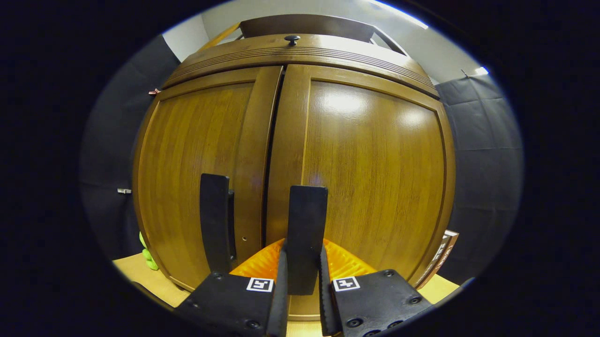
is pixel (396, 120) further away than 6 cm from cam
(Y/N) Y
Which is the far one, pixel (173, 154) or pixel (325, 203)? pixel (173, 154)
Please determine how far apart pixel (173, 154) and pixel (198, 90) are. Report lengths in cm. Round it. 12 cm
